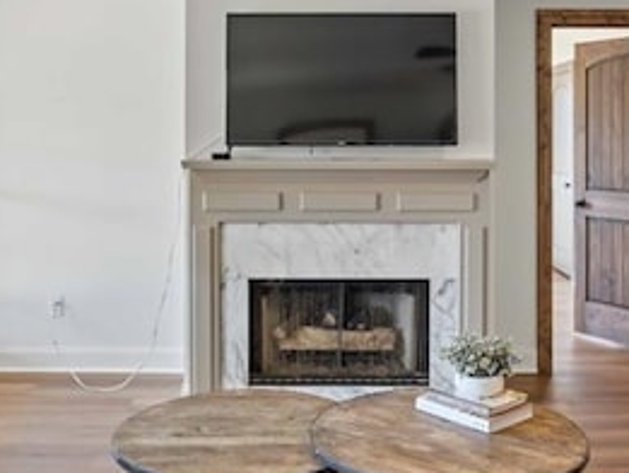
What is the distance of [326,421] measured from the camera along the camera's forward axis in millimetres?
2523

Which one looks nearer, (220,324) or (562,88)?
(220,324)

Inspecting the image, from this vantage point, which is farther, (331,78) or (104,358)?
(104,358)

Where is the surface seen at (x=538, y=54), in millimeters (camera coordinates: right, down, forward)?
(1288, -1048, 4668)

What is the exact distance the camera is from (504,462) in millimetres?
2195

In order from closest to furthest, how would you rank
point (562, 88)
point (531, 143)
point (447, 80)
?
point (447, 80) → point (531, 143) → point (562, 88)

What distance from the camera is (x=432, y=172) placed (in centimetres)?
396

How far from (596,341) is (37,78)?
3906 mm

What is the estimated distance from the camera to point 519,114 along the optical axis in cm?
470

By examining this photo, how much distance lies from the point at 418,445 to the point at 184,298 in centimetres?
244

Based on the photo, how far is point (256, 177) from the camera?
4.00m

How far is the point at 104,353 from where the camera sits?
4.91m

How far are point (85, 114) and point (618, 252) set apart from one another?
11.4 ft

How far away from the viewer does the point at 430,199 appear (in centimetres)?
398

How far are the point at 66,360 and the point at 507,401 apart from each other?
315cm

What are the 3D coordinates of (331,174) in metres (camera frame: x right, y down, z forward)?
(0.08, -0.30, 4.00)

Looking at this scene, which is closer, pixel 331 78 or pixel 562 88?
pixel 331 78

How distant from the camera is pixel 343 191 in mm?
4002

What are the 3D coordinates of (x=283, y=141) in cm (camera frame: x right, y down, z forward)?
(-15, -47, 403)

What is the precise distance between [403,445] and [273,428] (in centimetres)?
43

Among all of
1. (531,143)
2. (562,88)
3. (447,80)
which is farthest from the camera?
(562,88)

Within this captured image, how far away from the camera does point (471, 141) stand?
4.02 m

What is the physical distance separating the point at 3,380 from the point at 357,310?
205cm
